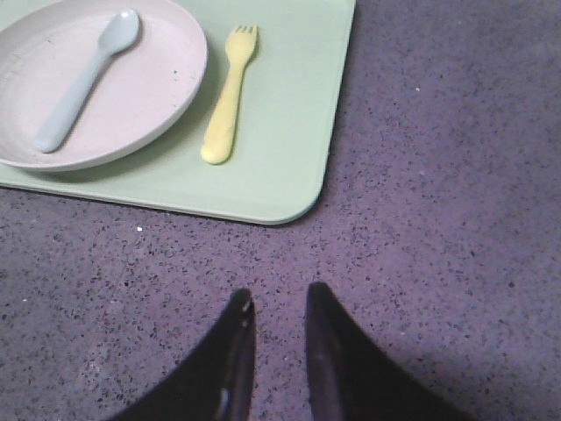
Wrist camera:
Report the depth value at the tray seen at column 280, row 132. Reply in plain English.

It's about 33.0 cm away.

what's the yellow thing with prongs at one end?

A fork

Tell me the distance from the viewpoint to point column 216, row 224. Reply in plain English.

About 29.2 cm from the camera.

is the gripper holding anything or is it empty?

Empty

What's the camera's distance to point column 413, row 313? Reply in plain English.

Somewhere near 25.1 cm.

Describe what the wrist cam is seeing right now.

A pale green tray or board lies on a speckled purple-grey surface, with a pale pink plate and some toy-like utensils on it. The utensils are a light blue spoon and a yellow fork. Dark, blurry gripper fingers show at the bottom of the view.

